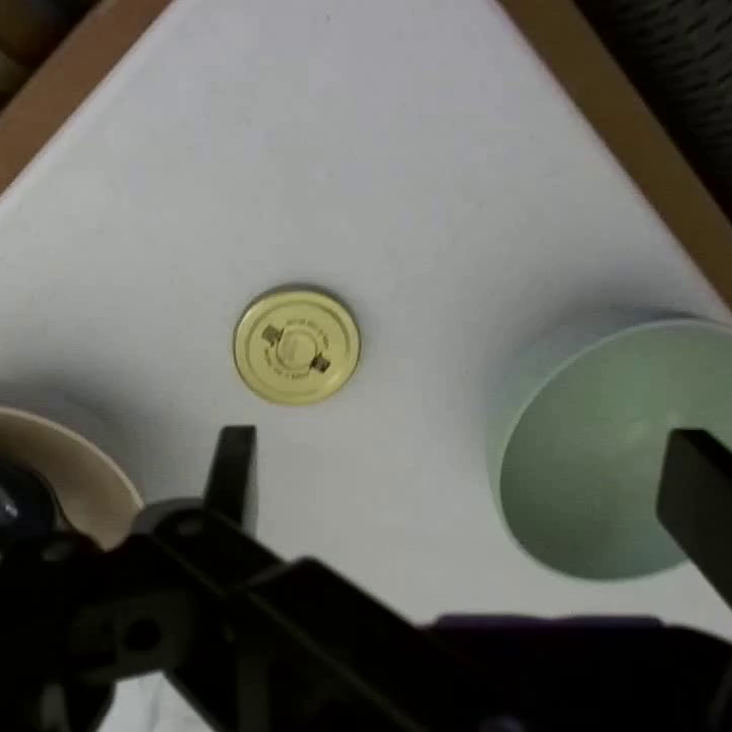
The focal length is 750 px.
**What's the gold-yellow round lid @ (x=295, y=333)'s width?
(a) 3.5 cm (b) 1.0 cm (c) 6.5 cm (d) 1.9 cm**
c

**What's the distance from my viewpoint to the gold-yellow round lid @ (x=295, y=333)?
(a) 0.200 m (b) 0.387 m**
b

